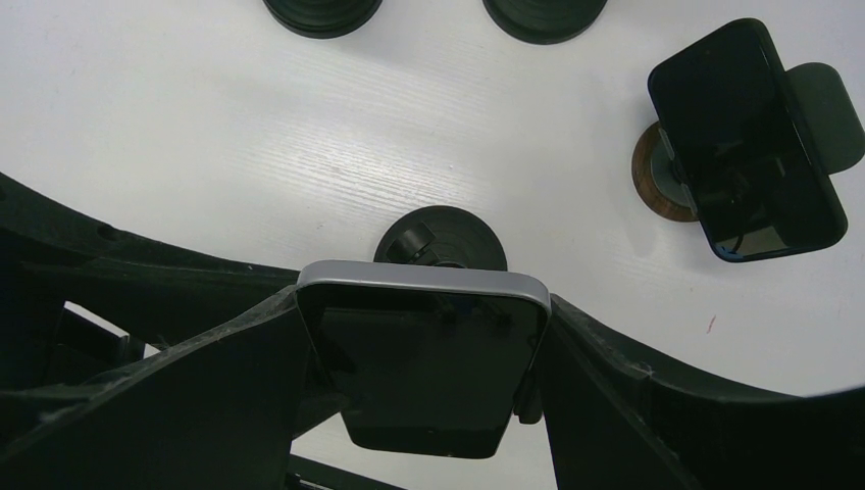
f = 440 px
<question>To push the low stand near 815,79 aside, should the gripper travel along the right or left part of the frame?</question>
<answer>Right</answer>
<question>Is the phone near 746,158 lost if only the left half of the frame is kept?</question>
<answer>Yes</answer>
